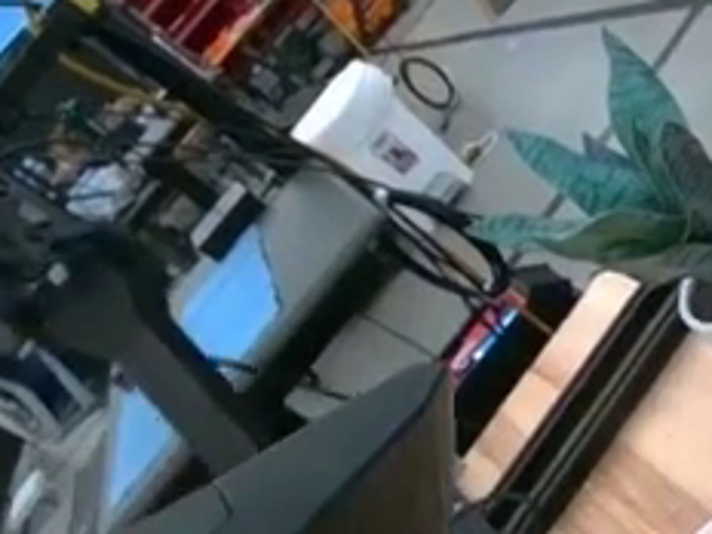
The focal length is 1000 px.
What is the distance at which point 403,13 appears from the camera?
19.895ft

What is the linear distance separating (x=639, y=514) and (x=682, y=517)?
0.148ft

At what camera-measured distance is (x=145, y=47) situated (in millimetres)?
1587

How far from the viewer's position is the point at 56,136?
4.877 feet

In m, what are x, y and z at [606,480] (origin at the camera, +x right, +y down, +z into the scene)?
(0.192, 0.166, 0.757)

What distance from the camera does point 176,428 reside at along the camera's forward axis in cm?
76.3

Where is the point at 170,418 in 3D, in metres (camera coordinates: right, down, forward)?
(-0.123, 0.107, 0.764)

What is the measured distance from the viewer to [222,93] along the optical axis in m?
1.677

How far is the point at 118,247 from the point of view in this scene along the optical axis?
789mm

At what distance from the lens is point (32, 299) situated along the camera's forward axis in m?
0.778

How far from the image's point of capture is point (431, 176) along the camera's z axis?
450.0 centimetres

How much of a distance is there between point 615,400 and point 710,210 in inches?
9.63

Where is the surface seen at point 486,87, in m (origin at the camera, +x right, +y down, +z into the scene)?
(0.675, -0.921, 5.136)

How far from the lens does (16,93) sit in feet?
4.664
